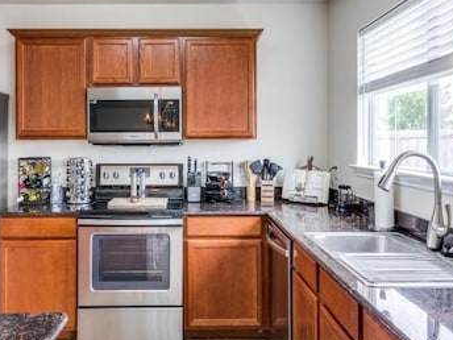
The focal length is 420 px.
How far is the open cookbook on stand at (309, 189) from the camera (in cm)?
317.4
